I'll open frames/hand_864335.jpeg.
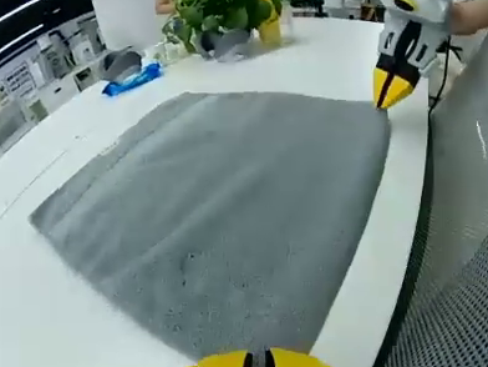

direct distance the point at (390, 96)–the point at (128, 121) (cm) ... 42
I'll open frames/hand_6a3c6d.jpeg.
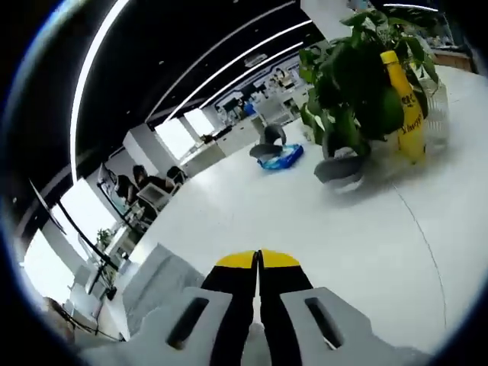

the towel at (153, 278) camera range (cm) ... 38
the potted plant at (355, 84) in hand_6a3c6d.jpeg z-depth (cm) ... 19
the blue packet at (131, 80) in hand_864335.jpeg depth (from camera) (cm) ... 65
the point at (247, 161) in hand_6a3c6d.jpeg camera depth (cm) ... 78
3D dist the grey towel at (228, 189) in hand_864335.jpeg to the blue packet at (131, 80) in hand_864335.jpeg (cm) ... 59
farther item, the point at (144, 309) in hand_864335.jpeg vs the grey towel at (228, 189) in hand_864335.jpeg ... grey towel at (228, 189) in hand_864335.jpeg
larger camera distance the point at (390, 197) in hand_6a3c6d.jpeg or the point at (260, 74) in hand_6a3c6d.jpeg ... point at (260, 74) in hand_6a3c6d.jpeg
